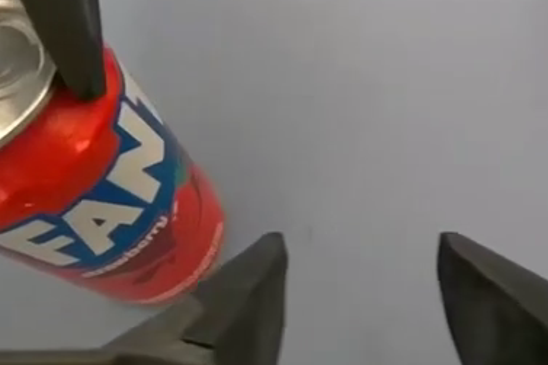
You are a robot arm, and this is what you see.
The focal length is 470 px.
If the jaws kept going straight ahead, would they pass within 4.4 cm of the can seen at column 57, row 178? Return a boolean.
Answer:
false
